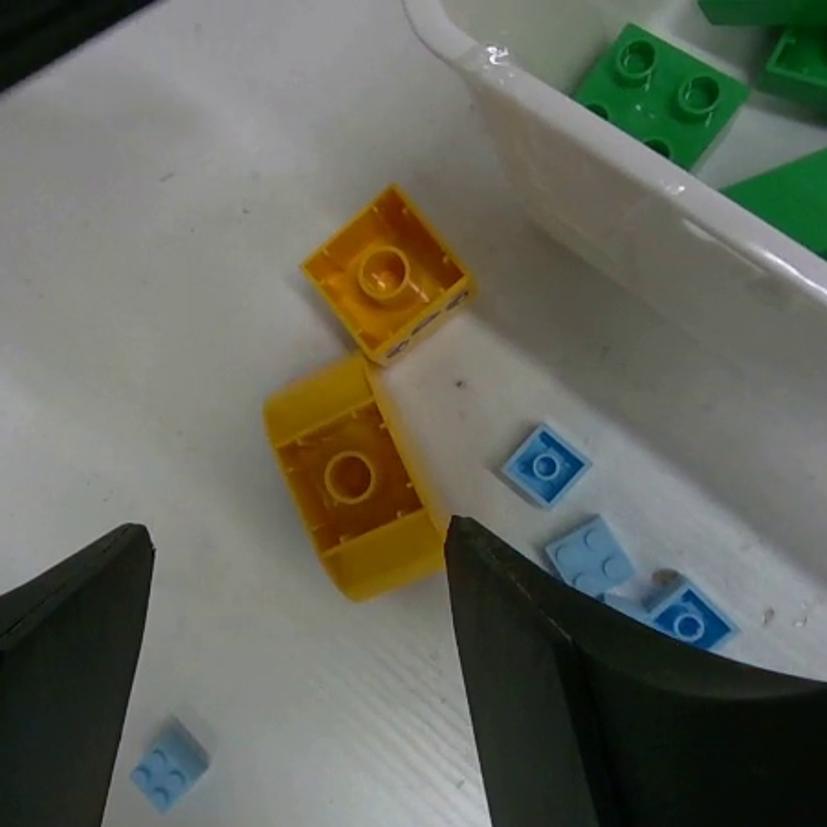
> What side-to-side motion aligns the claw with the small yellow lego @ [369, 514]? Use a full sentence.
The left-right offset of the small yellow lego @ [369, 514] with respect to the end effector is 0.017 meters right.
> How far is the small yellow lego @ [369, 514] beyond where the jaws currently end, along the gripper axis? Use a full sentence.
The gripper's remaining advance to be level with the small yellow lego @ [369, 514] is 0.022 meters.
